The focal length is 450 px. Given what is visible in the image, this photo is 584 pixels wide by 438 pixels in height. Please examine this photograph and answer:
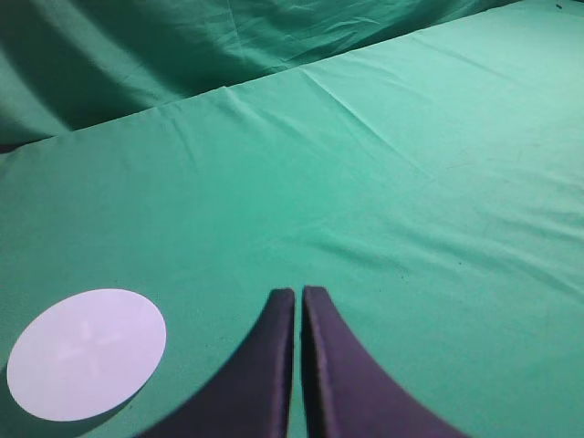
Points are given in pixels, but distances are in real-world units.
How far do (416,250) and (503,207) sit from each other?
0.350ft

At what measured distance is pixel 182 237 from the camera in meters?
0.466

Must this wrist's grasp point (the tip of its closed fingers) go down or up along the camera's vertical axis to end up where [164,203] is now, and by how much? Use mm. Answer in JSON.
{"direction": "up", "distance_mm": 32}

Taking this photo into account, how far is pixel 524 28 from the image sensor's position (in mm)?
781

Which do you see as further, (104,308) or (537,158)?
(537,158)

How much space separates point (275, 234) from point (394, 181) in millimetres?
150

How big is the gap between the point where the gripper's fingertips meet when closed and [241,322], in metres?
0.270

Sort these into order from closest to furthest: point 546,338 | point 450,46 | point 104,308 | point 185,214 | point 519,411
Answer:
1. point 519,411
2. point 546,338
3. point 104,308
4. point 185,214
5. point 450,46

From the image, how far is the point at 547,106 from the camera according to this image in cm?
58.1

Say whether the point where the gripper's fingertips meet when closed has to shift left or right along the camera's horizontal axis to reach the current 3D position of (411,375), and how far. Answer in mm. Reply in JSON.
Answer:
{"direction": "right", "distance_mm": 85}

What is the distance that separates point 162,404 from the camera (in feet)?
1.086

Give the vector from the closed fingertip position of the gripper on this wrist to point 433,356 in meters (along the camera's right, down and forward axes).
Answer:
(0.103, 0.082, 0.216)

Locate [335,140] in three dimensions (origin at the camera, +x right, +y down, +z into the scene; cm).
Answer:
(5.6, -8.1, 57.5)

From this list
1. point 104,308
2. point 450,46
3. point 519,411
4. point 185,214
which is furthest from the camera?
point 450,46

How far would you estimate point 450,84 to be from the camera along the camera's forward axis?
0.657 metres

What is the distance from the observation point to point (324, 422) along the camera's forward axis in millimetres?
64

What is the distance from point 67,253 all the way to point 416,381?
1.177 ft

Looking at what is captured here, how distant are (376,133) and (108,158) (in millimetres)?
356

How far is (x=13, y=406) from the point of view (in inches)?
13.41

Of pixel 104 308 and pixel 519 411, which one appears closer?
pixel 519 411

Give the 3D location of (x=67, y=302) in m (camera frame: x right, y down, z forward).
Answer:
(-0.198, 0.087, 0.401)

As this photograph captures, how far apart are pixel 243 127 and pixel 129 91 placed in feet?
0.680

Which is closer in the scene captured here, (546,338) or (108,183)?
(546,338)

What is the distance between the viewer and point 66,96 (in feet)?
2.185

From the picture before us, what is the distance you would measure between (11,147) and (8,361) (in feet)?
1.322

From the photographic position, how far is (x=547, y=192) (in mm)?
458

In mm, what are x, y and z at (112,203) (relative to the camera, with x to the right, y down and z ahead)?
(-208, -1, 524)
